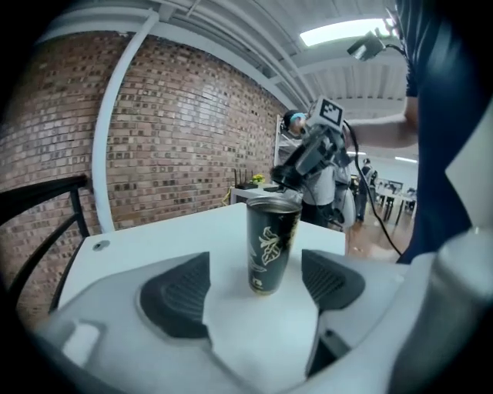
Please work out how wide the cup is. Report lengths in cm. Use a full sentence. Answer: For the cup, the width is 7.5cm.
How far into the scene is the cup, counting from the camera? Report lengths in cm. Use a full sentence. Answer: Seen from the camera, the cup lies at a depth of 17.6cm.
